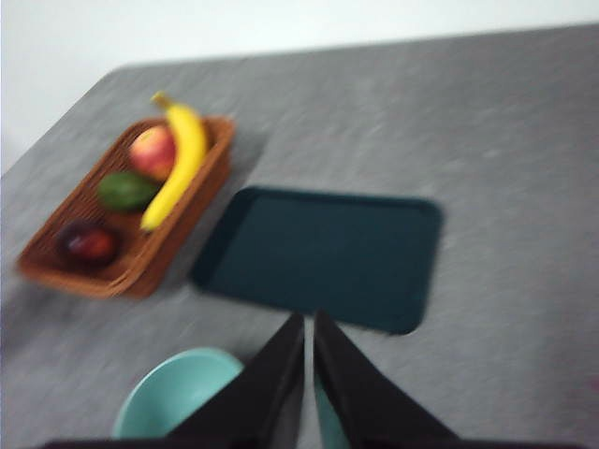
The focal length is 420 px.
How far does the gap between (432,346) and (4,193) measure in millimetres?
767

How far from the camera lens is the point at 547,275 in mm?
379

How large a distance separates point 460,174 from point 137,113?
0.61 m

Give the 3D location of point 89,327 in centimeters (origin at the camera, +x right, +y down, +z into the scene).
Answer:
(-25.2, 12.2, 49.2)

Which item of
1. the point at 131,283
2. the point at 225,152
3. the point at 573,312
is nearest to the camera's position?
the point at 573,312

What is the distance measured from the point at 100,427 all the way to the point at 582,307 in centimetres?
45.0

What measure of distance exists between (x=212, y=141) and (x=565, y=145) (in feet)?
1.42

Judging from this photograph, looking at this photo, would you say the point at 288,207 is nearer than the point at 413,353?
No

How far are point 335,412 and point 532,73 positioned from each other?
23.61 inches

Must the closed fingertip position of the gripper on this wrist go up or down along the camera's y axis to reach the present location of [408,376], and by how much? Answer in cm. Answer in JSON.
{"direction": "down", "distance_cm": 10.0}

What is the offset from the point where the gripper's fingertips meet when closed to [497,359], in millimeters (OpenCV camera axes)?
(154, 82, 223)

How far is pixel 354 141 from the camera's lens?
56.9cm

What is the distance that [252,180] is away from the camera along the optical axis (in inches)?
22.81

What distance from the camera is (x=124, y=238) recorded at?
1.828ft

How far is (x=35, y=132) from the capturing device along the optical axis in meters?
1.31

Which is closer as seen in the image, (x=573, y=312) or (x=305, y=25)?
(x=573, y=312)

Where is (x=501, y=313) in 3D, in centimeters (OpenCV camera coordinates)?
(16.9, 7.9, 36.9)

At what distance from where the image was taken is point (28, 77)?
1110mm

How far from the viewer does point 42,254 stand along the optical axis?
52.6 centimetres

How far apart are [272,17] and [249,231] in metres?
0.44

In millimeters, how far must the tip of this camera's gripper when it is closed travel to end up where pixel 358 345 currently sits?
280

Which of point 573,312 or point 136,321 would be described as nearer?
point 573,312

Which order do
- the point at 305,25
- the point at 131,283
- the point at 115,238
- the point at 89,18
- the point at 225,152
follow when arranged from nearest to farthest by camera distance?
the point at 131,283 < the point at 115,238 < the point at 225,152 < the point at 305,25 < the point at 89,18

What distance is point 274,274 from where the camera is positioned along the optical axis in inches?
18.16

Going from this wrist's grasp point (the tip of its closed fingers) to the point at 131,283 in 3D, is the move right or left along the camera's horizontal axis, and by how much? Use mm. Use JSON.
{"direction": "left", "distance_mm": 182}

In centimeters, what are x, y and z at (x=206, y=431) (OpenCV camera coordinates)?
(-1.6, 3.3, 6.8)

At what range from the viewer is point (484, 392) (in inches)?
13.13
